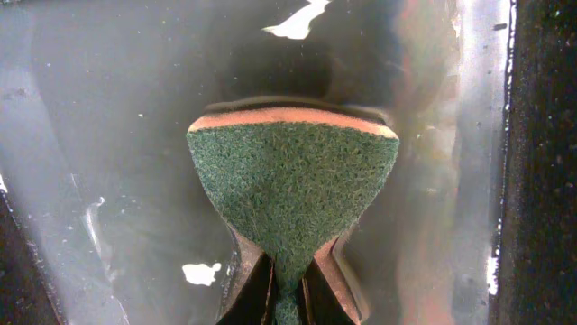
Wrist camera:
What's the distance from my viewpoint to point (518, 202) (cm)? A rough figure will do. Digits only.

10

Where along the depth axis is point (319, 49), counting from the camera (cm)? A rough figure will do. Digits only.

9

Straight-line distance, point (392, 185) to point (371, 236) (cm)? A rough figure will do. Digits only.

2

How far into the scene is point (462, 202), counting from the camera (cm)? A rough figure will do. Digits only.

11

Which is at less depth: point (371, 236) or point (270, 237)?

point (270, 237)

depth of point (392, 185)
Use cm. A rough figure will do. Digits only.

10

